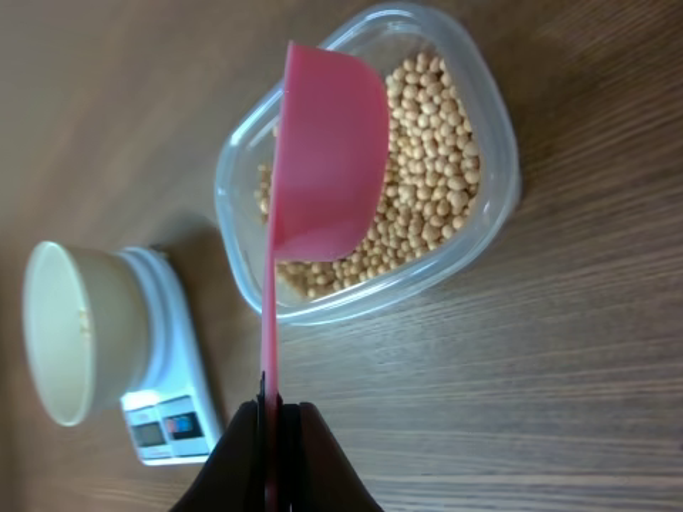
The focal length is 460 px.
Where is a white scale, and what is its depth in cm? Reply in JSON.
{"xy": [168, 411], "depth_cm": 43.8}
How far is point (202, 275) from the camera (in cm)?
42.0
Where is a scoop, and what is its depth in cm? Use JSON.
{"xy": [333, 125], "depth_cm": 12.6}
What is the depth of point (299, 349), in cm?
33.6
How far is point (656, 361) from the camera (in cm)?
18.6
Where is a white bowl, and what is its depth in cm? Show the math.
Position in the image: (96, 371)
Opposite edges: (78, 250), (94, 411)
Span in pixels = sqrt((94 - 78)**2 + (411 - 250)**2) = 162 px
True span ~ 13.4 cm
Depth = focal length * true span / span in pixels = 460 * 13.4 / 162 = 38.0 cm
